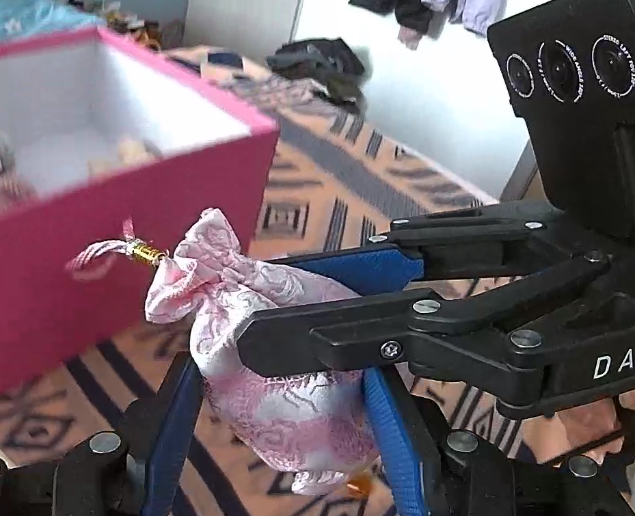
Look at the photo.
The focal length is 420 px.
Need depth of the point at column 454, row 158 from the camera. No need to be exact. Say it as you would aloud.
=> one thousand five hundred thirty-six millimetres
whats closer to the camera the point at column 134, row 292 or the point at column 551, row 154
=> the point at column 551, row 154
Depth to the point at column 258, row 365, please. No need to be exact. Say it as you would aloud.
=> one hundred six millimetres
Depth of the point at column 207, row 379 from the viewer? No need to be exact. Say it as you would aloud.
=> one hundred fifteen millimetres
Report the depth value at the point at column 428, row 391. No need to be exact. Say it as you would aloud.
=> two hundred forty-nine millimetres
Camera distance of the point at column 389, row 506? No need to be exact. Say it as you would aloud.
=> one hundred eighty-five millimetres
